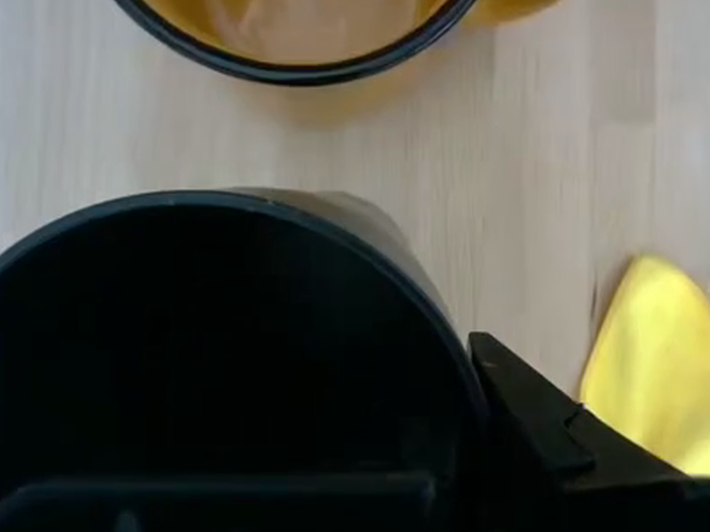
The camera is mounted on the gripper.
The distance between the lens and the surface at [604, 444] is 0.062 m.
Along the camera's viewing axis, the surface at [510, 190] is 0.384 m out.
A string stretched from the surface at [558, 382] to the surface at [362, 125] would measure 0.221 m.
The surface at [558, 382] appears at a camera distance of 0.388 m.
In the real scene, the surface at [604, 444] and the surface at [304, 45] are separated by 0.363 m, point to point.
